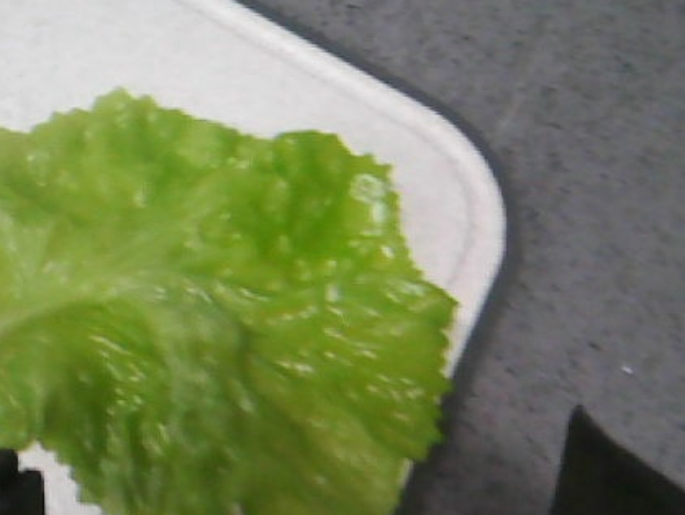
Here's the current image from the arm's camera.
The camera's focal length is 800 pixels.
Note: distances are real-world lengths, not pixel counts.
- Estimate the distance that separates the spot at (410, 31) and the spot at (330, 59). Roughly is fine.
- 0.04 metres
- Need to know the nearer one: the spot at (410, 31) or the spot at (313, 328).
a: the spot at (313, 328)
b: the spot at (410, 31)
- a: the spot at (313, 328)
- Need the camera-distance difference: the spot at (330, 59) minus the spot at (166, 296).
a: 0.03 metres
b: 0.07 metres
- b: 0.07 metres
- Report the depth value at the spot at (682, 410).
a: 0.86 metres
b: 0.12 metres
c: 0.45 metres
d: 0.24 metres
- d: 0.24 metres
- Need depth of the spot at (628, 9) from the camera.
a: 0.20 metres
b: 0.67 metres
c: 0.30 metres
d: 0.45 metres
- c: 0.30 metres
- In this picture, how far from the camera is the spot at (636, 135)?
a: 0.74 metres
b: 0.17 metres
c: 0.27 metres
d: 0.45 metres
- c: 0.27 metres
